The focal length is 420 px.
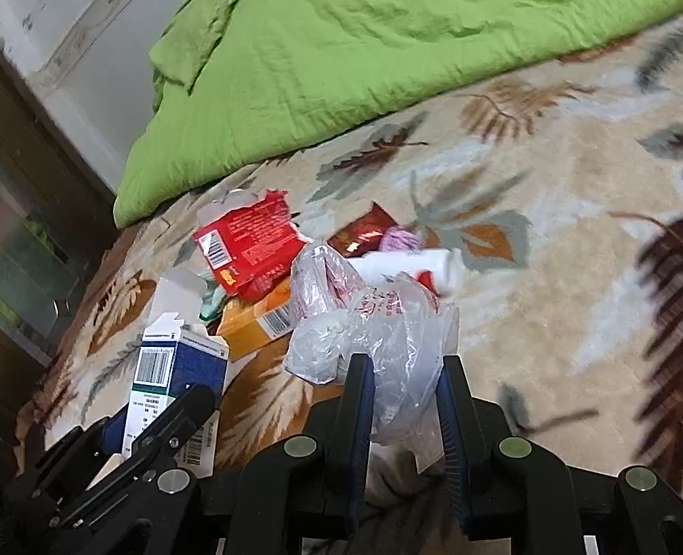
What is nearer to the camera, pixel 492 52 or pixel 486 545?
pixel 486 545

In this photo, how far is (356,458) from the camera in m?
0.08

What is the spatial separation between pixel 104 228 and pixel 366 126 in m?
0.99

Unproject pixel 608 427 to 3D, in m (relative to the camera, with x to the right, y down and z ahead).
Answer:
(0.116, 0.069, 0.149)

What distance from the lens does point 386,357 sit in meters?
0.12

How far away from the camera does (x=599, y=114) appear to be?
0.950 ft

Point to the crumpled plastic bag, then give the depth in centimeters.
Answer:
(381, 333), 12.6 centimeters

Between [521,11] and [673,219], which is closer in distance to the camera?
[673,219]

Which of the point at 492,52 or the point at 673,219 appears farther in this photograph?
the point at 492,52

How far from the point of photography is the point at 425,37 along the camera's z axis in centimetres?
50.2

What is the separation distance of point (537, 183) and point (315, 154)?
13.86 inches

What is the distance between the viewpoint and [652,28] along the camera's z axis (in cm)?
34.3

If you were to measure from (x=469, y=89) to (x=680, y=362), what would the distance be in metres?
0.41

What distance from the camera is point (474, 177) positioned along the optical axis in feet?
1.10

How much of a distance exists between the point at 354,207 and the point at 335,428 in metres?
0.33

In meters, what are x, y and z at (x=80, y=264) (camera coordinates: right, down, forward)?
(-0.776, -0.028, 1.057)

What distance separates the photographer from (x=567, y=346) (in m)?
0.19

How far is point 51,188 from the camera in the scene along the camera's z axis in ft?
3.27
